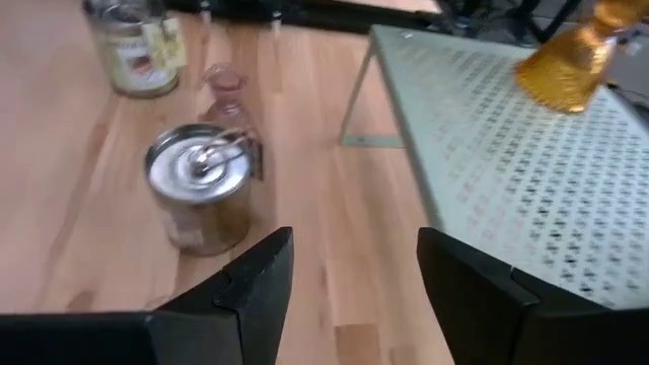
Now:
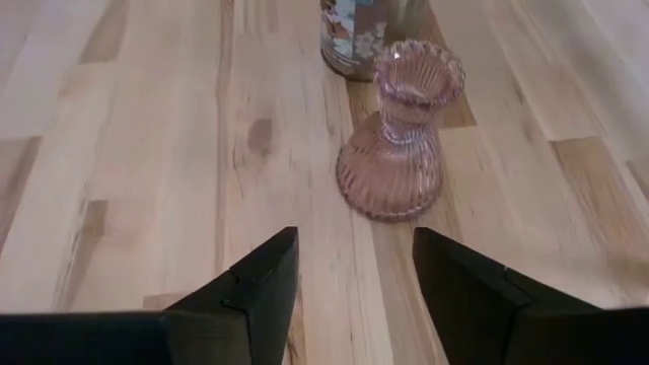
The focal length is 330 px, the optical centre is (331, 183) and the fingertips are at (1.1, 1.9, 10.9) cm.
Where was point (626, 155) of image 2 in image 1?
[391, 341]
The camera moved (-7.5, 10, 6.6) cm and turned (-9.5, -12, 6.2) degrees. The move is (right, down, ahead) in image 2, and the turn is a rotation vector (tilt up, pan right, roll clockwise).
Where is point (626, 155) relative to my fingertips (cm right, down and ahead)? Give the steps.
Same point in image 1: (391, 341)
Lens distortion: small
With the camera's turn undone = (391, 341) rotated by (9.5, 12, -6.2) degrees = (474, 275)
Parallax in x = 474 - 626 = -152 px
Pixels from centre = 474 - 331 = 143 px
Depth = (focal length · move right - pixels from centre · move ahead) / parallax = (330 · (-7.5) - 143 · 6.6) / (-152) = (-2475 - 943.8) / (-152) = -3418.8 / (-152) = 22.5 cm
Right of the camera ≈ 20.4 cm
Down from the camera ≈ -1.9 cm
Offset = (right, down, depth) - fingertips = (20.4, -1.9, 22.5) - (1.1, 1.9, 10.9) = (19.3, -3.8, 11.6) cm
Between the fingers? no
